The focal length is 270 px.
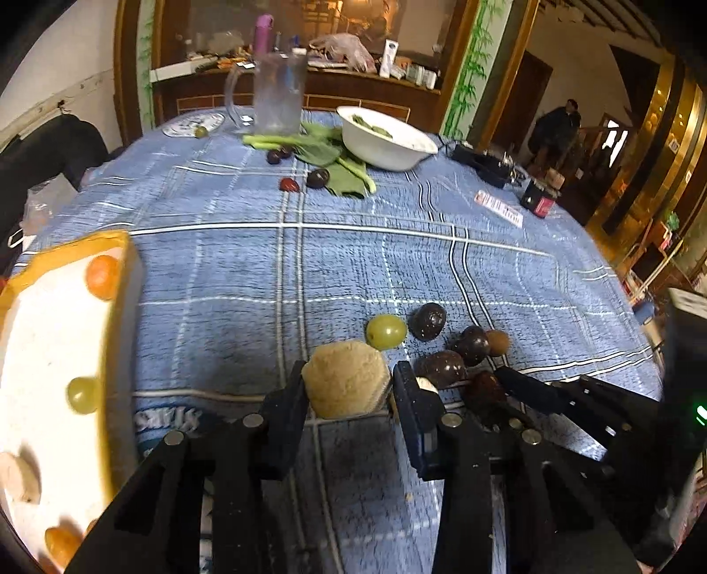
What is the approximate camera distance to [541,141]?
2.195 metres

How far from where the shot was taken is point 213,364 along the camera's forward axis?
147 millimetres

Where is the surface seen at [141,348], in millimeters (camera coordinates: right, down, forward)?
(-142, 34, 140)

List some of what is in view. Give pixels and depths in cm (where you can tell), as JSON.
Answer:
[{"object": "yellow-rimmed tray", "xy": [115, 309]}, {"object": "pale tan chunk", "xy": [347, 384], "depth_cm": 11.4}]

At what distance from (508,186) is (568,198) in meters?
2.855

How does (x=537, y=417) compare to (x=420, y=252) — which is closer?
(x=537, y=417)

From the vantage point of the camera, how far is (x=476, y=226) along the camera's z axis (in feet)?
0.962

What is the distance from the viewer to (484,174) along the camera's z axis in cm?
41.6

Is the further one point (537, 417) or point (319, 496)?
point (537, 417)

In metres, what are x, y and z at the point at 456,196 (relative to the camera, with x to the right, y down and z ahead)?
(0.146, -0.141, 0.342)

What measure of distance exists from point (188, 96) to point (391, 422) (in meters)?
1.276

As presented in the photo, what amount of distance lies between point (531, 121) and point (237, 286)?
549.2 cm

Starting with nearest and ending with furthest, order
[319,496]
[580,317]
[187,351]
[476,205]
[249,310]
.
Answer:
1. [319,496]
2. [187,351]
3. [249,310]
4. [580,317]
5. [476,205]

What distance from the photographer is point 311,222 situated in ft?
0.693

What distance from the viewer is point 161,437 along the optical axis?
11.0 centimetres

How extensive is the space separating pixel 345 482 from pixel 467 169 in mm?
504

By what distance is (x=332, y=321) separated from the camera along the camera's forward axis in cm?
18.1

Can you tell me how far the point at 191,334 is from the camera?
155 millimetres
